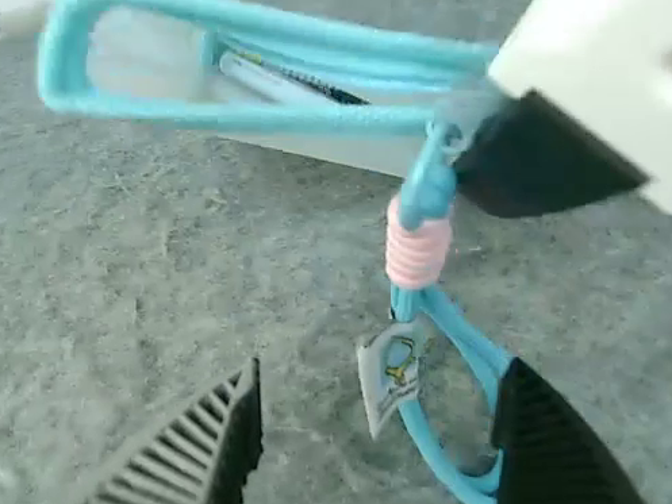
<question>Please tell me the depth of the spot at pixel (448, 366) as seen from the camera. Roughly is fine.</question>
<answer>roughly 0.20 m</answer>
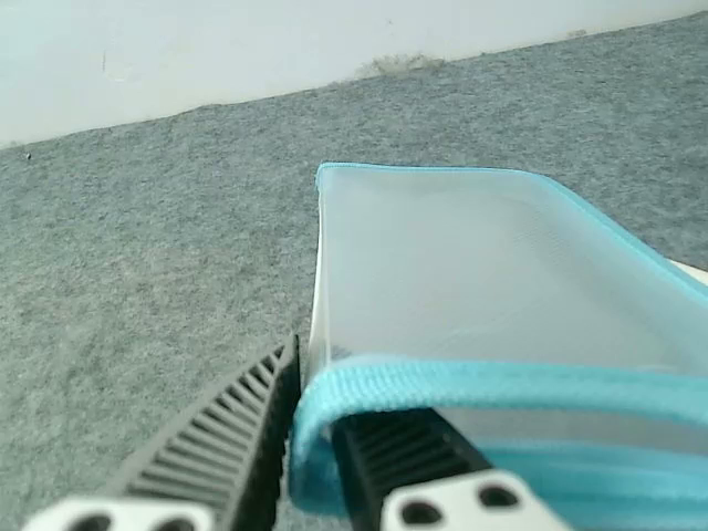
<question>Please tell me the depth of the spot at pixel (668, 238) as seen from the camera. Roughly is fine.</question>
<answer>roughly 0.22 m</answer>
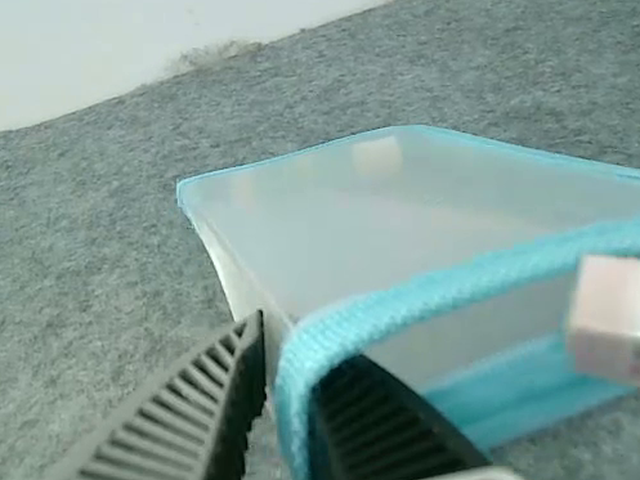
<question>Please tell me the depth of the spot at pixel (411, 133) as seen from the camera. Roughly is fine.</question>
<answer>roughly 0.27 m</answer>
